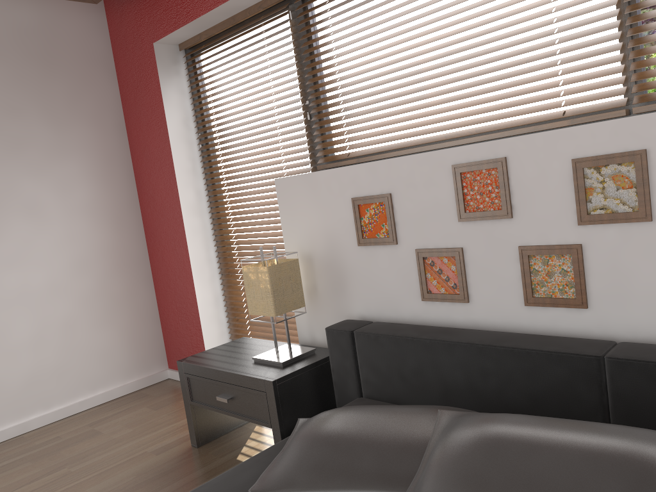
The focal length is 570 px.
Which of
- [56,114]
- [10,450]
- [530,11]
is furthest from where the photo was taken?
[56,114]

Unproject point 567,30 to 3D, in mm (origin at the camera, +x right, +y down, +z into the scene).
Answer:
(801, -719, 1896)

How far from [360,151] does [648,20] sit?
1227 mm

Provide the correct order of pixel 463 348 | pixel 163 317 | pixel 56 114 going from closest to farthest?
pixel 463 348 < pixel 56 114 < pixel 163 317

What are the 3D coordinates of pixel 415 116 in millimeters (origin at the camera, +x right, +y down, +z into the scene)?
(367, -544, 2382)

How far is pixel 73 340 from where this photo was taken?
343 cm

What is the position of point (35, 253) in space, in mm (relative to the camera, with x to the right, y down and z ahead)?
(-1697, 43, 3298)

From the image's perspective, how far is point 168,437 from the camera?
286cm

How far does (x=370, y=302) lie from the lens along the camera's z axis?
2.36m

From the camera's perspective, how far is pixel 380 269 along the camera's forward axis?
2.29 m

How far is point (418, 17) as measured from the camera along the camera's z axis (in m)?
2.28

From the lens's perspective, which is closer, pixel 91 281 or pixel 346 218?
pixel 346 218

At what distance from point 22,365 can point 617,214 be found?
10.2 ft

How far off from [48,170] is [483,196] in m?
2.63

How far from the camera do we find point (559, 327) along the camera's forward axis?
1.82 m

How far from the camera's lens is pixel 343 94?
2624 mm

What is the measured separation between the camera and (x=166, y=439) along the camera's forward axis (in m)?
2.84

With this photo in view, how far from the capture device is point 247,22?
304cm

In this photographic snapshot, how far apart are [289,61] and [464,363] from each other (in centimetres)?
182

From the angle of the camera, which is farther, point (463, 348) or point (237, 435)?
point (237, 435)

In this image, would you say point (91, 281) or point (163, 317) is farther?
point (163, 317)

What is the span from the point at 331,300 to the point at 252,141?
1.11 metres

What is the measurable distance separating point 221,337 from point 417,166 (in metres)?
2.01
